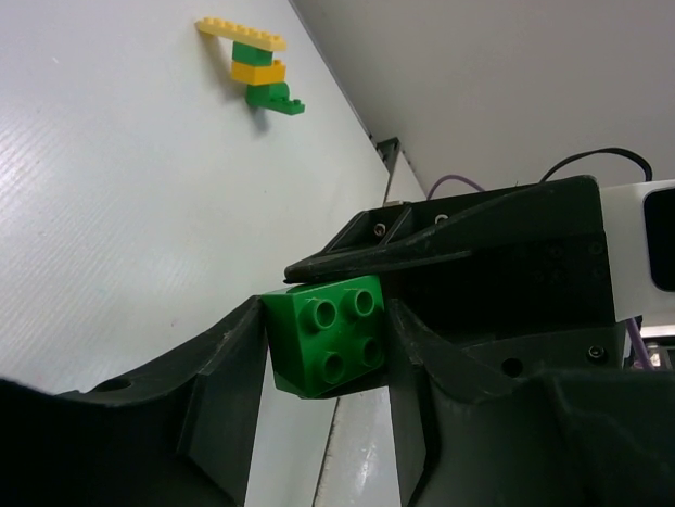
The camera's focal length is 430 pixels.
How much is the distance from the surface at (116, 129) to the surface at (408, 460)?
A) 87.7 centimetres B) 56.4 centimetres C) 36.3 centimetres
C
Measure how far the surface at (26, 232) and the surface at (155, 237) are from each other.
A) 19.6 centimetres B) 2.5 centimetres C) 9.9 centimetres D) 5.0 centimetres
C
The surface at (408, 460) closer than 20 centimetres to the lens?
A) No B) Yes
B
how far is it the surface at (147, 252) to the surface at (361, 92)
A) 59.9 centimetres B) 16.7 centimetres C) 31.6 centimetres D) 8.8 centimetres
A
